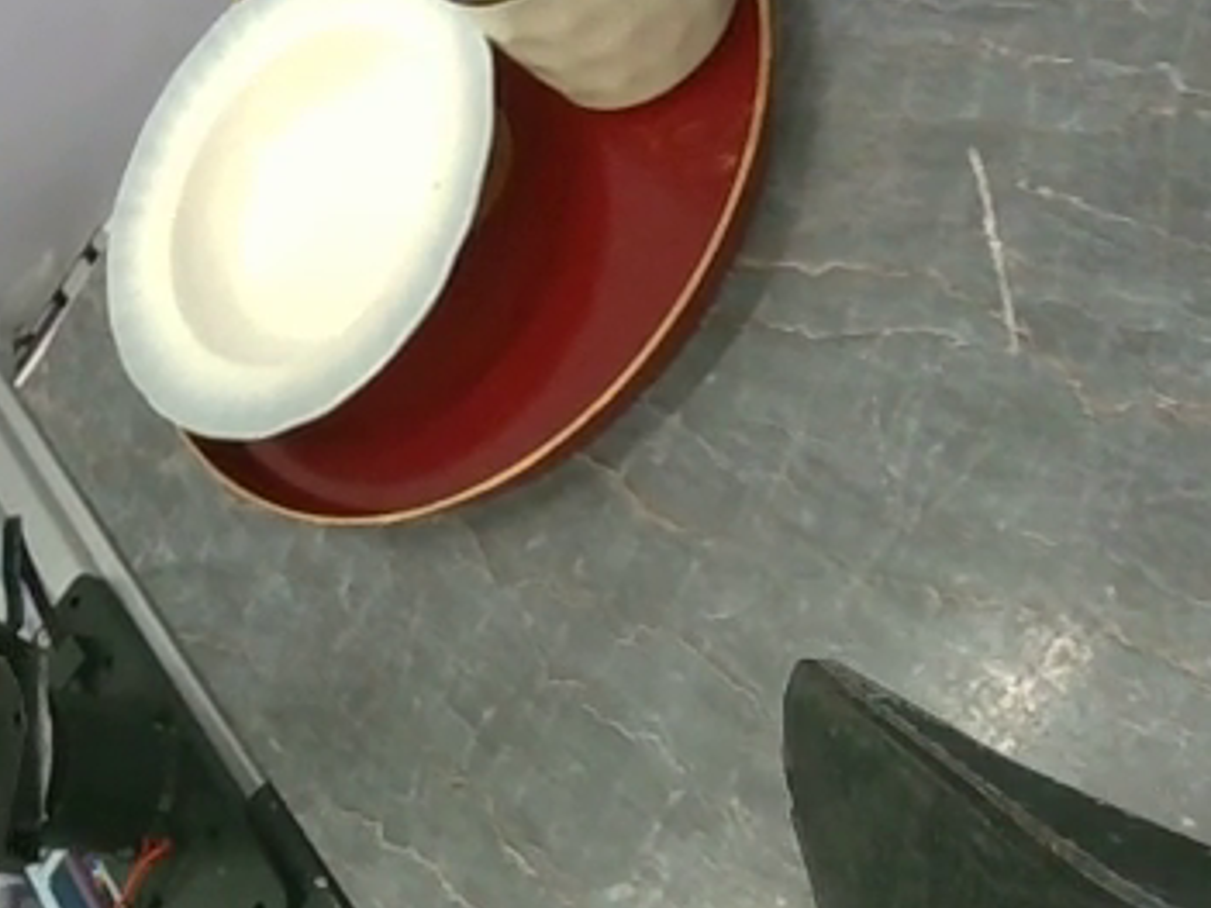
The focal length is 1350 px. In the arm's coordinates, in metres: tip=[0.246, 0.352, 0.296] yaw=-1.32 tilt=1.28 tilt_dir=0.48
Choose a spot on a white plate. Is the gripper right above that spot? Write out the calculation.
White plate: at (298, 198)
Spot straight below the gripper: (1025, 853)
Offset right in the image ~ -0.244 m
Offset up in the image ~ 0.279 m
Image right, in the arm's axes = (cos(yaw), sin(yaw)) = (cos(-1.32), sin(-1.32)) = (0.248, -0.969)
Image up, in the arm's axes = (-sin(yaw), cos(yaw)) = (0.969, 0.248)
Move = offset right * image right + offset up * image up = -0.244 * (0.248, -0.969) + 0.279 * (0.969, 0.248) = (0.210, 0.306) m
Target = tip + move = (0.246, 0.352) + (0.210, 0.306) = (0.456, 0.658) m
Distance to move = sqrt(0.210**2 + 0.306**2) = 0.371 m
Lined up (within 0.02 m)? 0.371 >= 0.02, so no
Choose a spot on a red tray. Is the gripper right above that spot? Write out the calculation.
Red tray: at (598, 257)
Spot straight below the gripper: (1025, 853)
Offset right in the image ~ -0.114 m
Offset up in the image ~ 0.215 m
Image right, in the arm's axes = (cos(yaw), sin(yaw)) = (cos(-1.32), sin(-1.32)) = (0.248, -0.969)
Image up, in the arm's axes = (-sin(yaw), cos(yaw)) = (0.969, 0.248)
Move = offset right * image right + offset up * image up = -0.114 * (0.248, -0.969) + 0.215 * (0.969, 0.248) = (0.180, 0.164) m
Target = tip + move = (0.246, 0.352) + (0.180, 0.164) = (0.426, 0.516) m
Distance to move = sqrt(0.180**2 + 0.164**2) = 0.244 m
Lined up (within 0.02 m)? 0.244 >= 0.02, so no
